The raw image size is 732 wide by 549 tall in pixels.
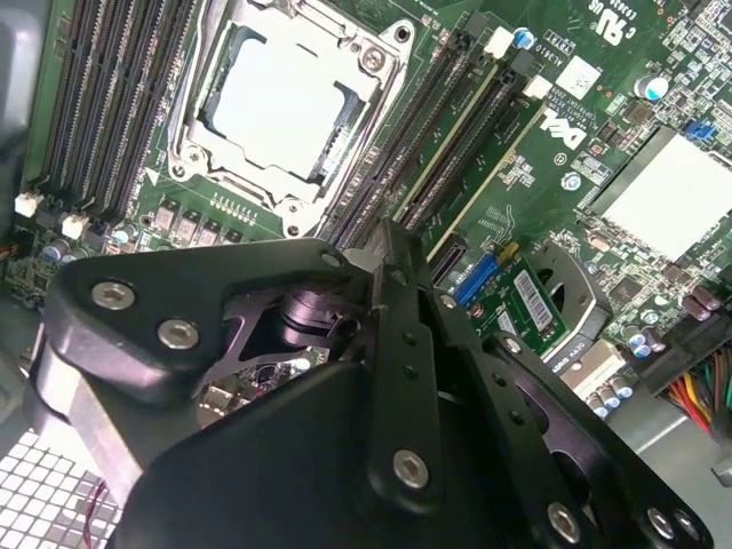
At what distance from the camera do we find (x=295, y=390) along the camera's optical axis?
0.08m

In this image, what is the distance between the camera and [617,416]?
0.26 m

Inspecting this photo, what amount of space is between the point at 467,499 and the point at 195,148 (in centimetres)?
16.8

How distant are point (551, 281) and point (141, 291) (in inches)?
5.66

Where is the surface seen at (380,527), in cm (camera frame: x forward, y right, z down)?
(6.0, 0.2, 3.4)

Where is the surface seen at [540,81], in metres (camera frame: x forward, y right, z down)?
(0.156, 0.061, -0.066)

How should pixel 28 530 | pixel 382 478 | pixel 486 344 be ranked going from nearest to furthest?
pixel 382 478 → pixel 486 344 → pixel 28 530

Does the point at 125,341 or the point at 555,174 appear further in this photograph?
the point at 555,174

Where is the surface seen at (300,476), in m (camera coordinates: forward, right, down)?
(0.063, -0.009, 0.029)

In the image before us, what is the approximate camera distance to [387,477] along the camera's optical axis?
0.06 m

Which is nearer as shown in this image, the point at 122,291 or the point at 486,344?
the point at 122,291

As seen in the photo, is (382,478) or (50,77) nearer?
(382,478)

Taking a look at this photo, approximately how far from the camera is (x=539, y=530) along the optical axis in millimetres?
63

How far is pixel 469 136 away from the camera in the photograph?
0.601 ft

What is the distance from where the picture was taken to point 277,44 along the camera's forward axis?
0.543 ft

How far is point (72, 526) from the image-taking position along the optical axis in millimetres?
178

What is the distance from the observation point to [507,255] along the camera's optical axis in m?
0.20

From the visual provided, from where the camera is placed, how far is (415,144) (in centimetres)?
18.7

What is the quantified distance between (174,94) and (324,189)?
0.233 feet

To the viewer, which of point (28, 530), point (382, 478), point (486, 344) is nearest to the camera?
point (382, 478)

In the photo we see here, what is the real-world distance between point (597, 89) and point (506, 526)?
168mm

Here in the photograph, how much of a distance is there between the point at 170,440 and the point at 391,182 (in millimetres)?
150

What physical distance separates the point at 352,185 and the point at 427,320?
92 mm
